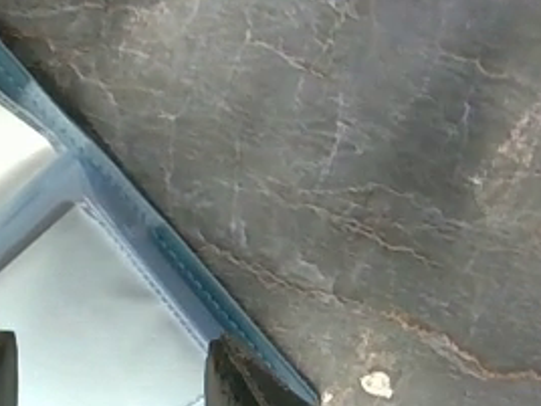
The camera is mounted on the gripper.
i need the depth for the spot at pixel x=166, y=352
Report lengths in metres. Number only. 0.181
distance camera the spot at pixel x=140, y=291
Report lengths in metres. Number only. 0.178
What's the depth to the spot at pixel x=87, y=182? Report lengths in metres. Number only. 0.174
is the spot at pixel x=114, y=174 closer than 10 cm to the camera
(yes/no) No.
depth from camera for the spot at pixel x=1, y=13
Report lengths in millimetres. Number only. 175
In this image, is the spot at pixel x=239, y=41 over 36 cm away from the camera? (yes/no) No.
